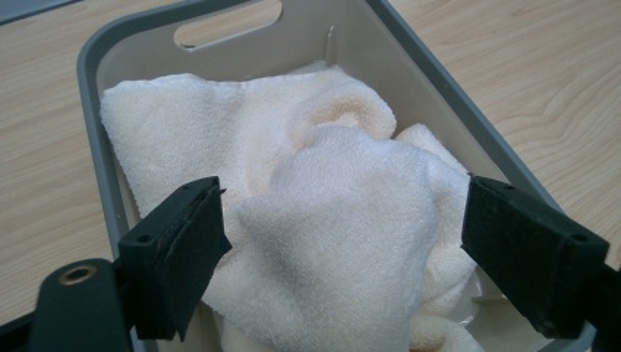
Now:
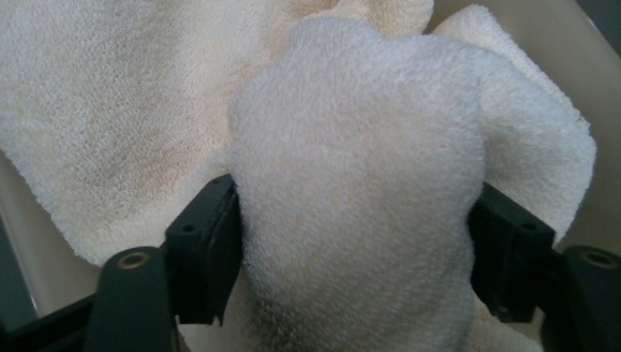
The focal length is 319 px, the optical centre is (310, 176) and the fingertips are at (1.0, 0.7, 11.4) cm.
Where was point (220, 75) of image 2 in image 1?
[262, 153]
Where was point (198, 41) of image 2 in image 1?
[249, 134]
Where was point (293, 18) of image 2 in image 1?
[310, 124]
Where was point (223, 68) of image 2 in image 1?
[264, 149]
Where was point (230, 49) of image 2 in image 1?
[270, 139]
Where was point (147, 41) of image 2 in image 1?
[219, 130]
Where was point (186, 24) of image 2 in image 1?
[242, 124]
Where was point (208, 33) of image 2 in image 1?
[256, 129]
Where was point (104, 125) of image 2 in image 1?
[190, 173]
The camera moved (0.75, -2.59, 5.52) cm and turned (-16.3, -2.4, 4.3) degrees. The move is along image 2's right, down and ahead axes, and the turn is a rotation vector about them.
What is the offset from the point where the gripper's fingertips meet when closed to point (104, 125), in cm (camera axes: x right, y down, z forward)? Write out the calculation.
Same point in image 1: (190, 173)
Lens distortion: small
Corrected for the turn = (190, 173) rotated by (16.3, 2.4, -4.3) degrees = (197, 89)
Shift in x = 197 − 104 = 93 px
Pixels from centre = 197 − 310 = -113 px
Depth = (focal length × move right − pixels from centre × move ahead) / shift = (319 × 0.75 − (-113) × 5.52) / 93 = (239.25 − (-623.76)) / 93 = 863.01 / 93 = 9.3 cm
Right of the camera = (x − centre x) × depth / focal length = (104 − 310) × 9.3 / 319 = -6.0 cm
Down from the camera = (y − centre y) × depth / focal length = (125 − 176) × 9.3 / 319 = -1.5 cm
From the fingertips = (right, down, depth) − fingertips = (-6.0, -1.5, 9.3) − (1.0, 0.7, 11.4) = (-7.0, -2.2, -2.1) cm
Is that point where the fingertips would close? no
